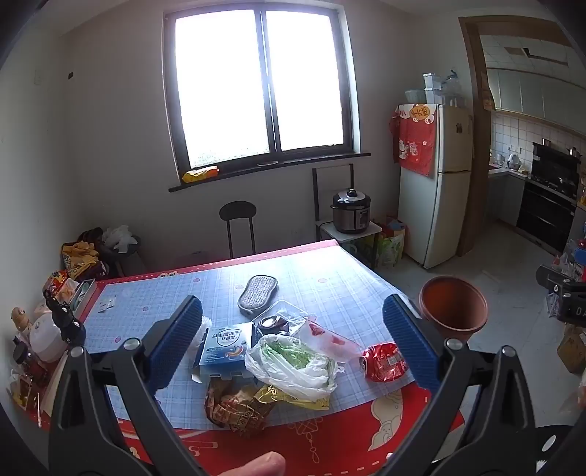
(1) To hold on to the part of the fridge near (x=436, y=183) with a single half-width crop, which side should I cut away, right or left?
Solution: left
(2) If the robot exchanged the positions of the grey sponge and the rice cooker, would the rice cooker appear on the right or left of the grey sponge?
Solution: left
(3) Would a sticker reading 'bigger of the pair' be misplaced if it went on the grey sponge rather than the rice cooker?
Solution: yes
(4) Which side of the photo, bottom or top, should a crop start from so that the rice cooker disappears before the grey sponge?
Solution: top
(5) Which of the grey sponge or the rice cooker could the wrist camera touch with a longer straight move?
Solution: the rice cooker
(6) Photographed from the same distance, which would take up more pixels in the image, the rice cooker or the grey sponge?
Solution: the rice cooker
